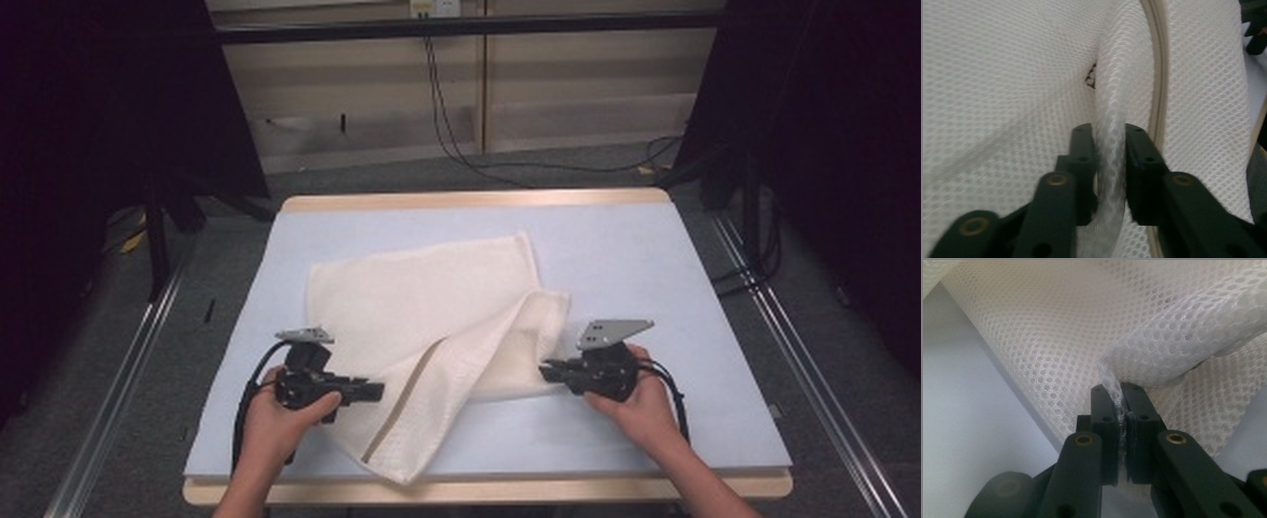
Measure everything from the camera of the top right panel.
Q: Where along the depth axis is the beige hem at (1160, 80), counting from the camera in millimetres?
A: 147
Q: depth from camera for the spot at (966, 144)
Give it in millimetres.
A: 123
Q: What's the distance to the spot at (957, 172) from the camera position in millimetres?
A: 118
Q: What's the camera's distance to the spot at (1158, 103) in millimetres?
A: 144
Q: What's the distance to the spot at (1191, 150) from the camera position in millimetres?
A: 144
